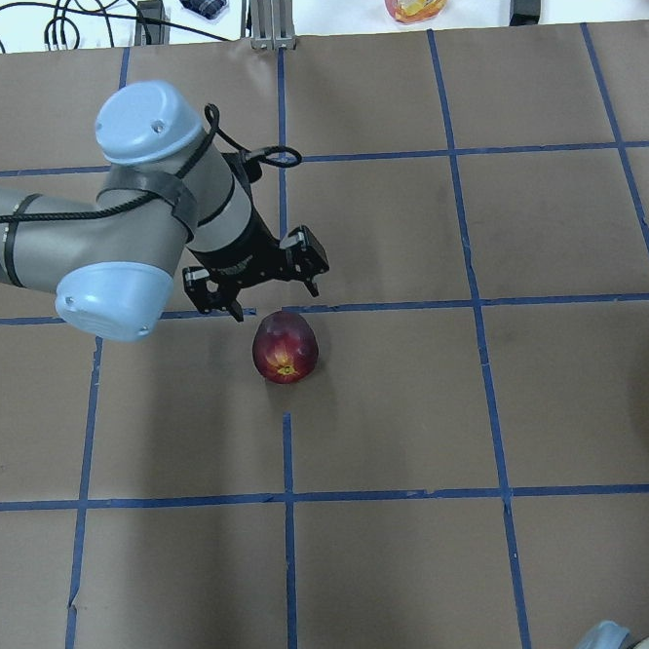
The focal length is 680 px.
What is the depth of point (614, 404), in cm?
80.9
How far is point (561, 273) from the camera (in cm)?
88.0
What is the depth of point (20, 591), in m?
0.760
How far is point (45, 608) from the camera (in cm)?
74.8
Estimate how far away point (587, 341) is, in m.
0.841
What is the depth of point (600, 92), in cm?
99.6
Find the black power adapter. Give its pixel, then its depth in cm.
(159, 33), 117.1 cm
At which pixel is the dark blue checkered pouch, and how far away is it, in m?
(208, 2), 1.208 m
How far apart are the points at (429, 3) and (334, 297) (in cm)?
59.1
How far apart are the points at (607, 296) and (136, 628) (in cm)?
69.2
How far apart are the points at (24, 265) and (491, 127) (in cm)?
73.6
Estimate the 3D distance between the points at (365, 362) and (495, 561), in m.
0.268
